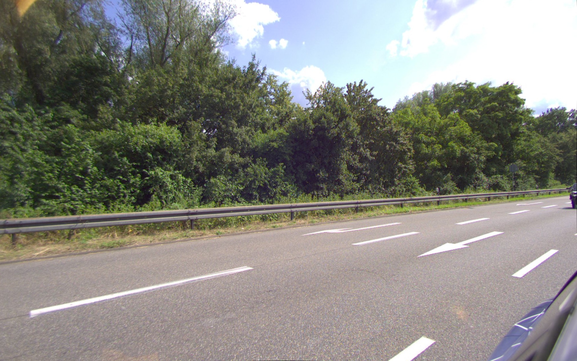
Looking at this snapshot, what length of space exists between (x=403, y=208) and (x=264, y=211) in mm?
8816

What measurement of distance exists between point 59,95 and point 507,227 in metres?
23.8

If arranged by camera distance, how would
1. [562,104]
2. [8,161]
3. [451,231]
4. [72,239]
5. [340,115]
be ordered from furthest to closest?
[562,104], [340,115], [8,161], [451,231], [72,239]

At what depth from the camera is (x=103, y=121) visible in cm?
1414

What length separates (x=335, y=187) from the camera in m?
17.8

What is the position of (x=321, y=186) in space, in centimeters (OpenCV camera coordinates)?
(212, 52, 1704)

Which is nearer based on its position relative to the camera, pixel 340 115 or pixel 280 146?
pixel 280 146

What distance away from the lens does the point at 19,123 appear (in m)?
16.9

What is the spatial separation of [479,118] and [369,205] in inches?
1174

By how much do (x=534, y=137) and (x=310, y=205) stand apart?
1843 inches

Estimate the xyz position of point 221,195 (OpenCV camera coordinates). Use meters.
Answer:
(-2.97, 0.84, 13.98)

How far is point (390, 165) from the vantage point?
21.9m

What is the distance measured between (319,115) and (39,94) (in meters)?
19.0

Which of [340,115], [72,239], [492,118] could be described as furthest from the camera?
[492,118]

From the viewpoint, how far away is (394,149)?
22.3 m

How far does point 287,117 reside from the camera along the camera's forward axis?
2256cm

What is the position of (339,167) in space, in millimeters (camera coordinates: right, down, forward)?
(3266, -559, 17759)

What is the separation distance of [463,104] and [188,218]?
3769cm

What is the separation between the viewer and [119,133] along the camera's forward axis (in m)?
11.2

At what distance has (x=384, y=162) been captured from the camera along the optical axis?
21805 millimetres

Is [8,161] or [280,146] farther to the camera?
[280,146]

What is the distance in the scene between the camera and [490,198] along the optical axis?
2368 cm
